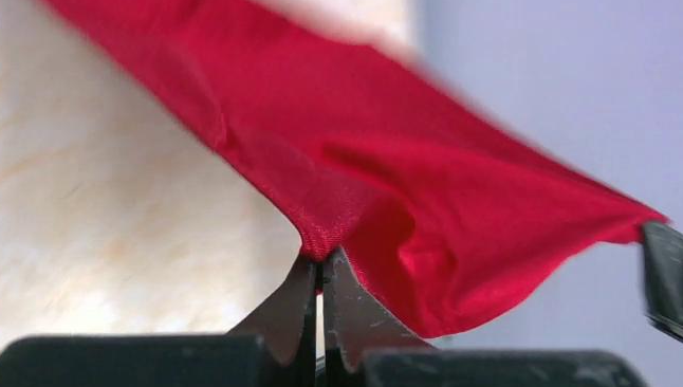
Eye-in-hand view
Estimate the real-world distance between point 510,45 and point 621,2. (in centimetres)
About 16.4 centimeters
Estimate the real-world distance between point 346,263 and point 163,272. (in centimetres)
About 34.3 centimeters
Estimate the real-world distance between point 142,254 and point 118,294. (in centimetres)
About 3.9 centimeters
which of point 621,2 and point 118,294 does the camera see from farther away
Point 621,2
What's the distance to point 398,12 from the camera position? (in centimetres)
About 75.8 centimeters
Tell me the distance between the camera and point 142,254. (in centimetres)
About 40.3 centimeters
Need to know if point 346,263 is further from the camera than point 163,272.
No
